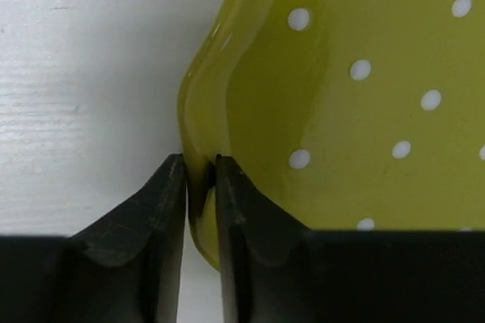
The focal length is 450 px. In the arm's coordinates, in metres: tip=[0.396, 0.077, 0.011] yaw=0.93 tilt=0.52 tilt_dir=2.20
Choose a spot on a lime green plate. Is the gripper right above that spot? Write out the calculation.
Lime green plate: at (377, 72)
Where the gripper would land: (199, 164)
Offset right in the picture ≈ 0.061 m
Offset up in the picture ≈ 0.028 m
Picture right, in the arm's axes = (cos(yaw), sin(yaw)) = (cos(0.93), sin(0.93)) = (0.598, 0.802)
Picture up, in the arm's axes = (-sin(yaw), cos(yaw)) = (-0.802, 0.598)
Move = offset right · picture right + offset up · picture up = 0.061 · (0.598, 0.802) + 0.028 · (-0.802, 0.598) = (0.014, 0.066) m
Goal = tip + move = (0.396, 0.077) + (0.014, 0.066) = (0.410, 0.143) m
Length of the move = √(0.014² + 0.066²) = 0.067 m
Lined up (within 0.02 m)? 0.067 ≥ 0.02, so no
